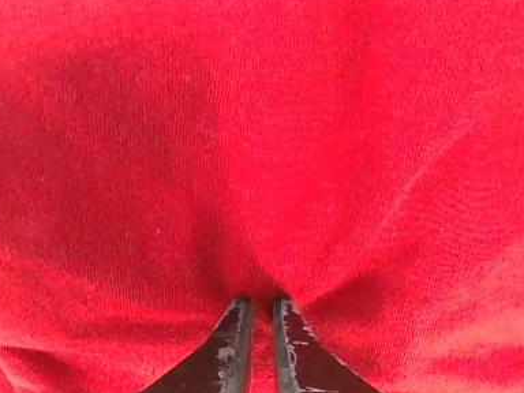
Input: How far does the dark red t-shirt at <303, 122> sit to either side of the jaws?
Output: Probably 1.0 cm right.
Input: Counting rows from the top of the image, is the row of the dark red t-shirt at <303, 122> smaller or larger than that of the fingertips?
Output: The row number is smaller for the dark red t-shirt at <303, 122>.
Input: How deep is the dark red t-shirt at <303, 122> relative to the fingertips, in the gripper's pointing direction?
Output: Looks like 0.7 cm.
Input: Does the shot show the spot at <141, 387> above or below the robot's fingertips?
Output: In the shot, the spot at <141, 387> is below the robot's fingertips.
